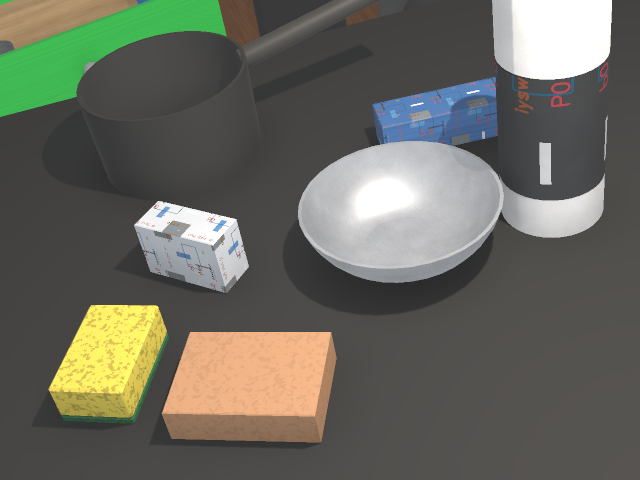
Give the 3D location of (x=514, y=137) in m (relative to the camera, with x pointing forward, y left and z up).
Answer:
(0.773, -0.156, 0.082)

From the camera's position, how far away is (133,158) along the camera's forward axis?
91.8cm

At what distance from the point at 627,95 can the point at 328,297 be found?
1.283ft

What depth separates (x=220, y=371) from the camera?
0.715 metres

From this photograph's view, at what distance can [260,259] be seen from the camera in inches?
33.67

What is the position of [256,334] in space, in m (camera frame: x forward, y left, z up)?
(0.739, 0.049, -0.072)

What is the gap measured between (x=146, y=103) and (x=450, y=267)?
442 mm

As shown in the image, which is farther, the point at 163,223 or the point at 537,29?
the point at 163,223

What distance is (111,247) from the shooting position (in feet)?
2.960

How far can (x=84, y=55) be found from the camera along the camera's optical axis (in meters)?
1.689

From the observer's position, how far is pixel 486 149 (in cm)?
93.0

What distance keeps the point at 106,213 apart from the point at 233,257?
0.613 feet

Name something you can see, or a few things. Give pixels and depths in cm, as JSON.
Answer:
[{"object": "bowl", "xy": [401, 210], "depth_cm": 87.0}]

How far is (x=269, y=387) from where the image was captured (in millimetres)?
695

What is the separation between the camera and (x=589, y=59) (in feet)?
2.346

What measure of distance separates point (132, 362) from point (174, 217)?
0.152 meters

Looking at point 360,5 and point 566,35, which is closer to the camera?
point 566,35
